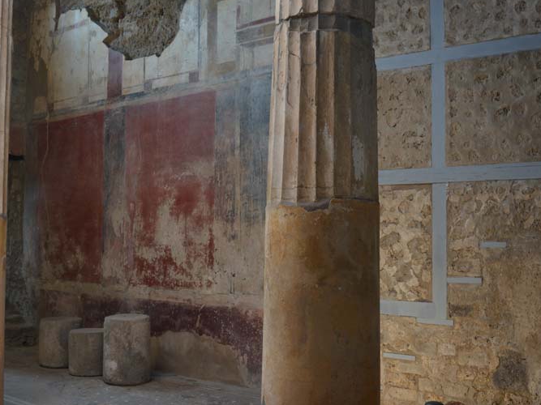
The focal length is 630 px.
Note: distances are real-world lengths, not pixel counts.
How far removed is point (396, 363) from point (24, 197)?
22.0 feet

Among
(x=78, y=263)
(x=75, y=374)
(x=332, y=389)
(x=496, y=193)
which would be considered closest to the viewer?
(x=332, y=389)

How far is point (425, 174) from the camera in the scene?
4.67m

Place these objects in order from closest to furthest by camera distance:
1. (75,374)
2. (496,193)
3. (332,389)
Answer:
(332,389), (496,193), (75,374)

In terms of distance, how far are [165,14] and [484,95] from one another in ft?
15.0

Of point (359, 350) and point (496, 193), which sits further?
point (496, 193)

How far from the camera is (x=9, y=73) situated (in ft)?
18.3

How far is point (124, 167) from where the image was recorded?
801 cm

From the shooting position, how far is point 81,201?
855cm

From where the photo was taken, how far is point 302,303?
2.73 meters

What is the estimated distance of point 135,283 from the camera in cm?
781

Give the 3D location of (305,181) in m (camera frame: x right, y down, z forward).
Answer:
(0.15, -0.09, 2.78)

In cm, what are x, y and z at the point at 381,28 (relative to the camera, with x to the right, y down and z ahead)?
(87, -137, 490)

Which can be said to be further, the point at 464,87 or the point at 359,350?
the point at 464,87

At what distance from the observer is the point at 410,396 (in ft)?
15.2

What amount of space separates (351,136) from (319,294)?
716mm

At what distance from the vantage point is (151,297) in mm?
7605

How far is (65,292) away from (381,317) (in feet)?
17.6

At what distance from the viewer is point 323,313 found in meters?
2.70

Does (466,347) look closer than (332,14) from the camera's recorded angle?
No

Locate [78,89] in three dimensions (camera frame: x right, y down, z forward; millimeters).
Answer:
(-2685, -1581, 8705)

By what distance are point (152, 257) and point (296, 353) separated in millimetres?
5145

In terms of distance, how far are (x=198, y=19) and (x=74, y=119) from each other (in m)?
2.56
